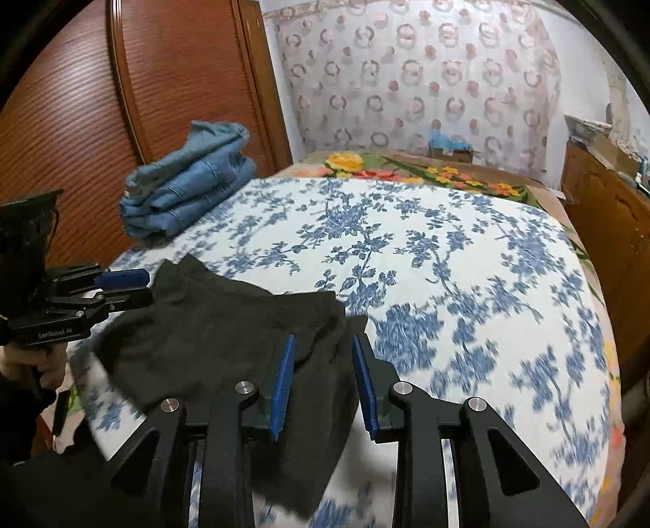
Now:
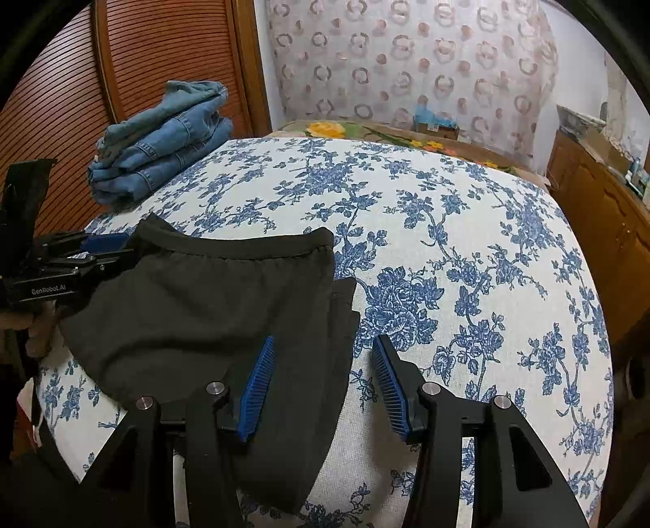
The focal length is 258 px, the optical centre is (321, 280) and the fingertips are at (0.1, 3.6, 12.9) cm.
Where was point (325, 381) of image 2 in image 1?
[338, 409]
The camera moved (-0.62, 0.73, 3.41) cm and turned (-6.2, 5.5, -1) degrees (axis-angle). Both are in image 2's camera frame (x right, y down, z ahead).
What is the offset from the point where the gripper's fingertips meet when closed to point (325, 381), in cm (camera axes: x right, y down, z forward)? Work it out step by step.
In image 1: (338, 409)
Lens distortion: too large to triangulate
Depth by eye ≈ 12.3 cm
Right of the camera ≈ 0.2 cm
Down from the camera ≈ 5.1 cm
Offset = (right, down, depth) - fingertips = (0.2, 5.1, 12.3) - (0.1, 3.6, 12.9) = (0.1, 1.5, -0.6) cm
Is that point where the fingertips would close? maybe
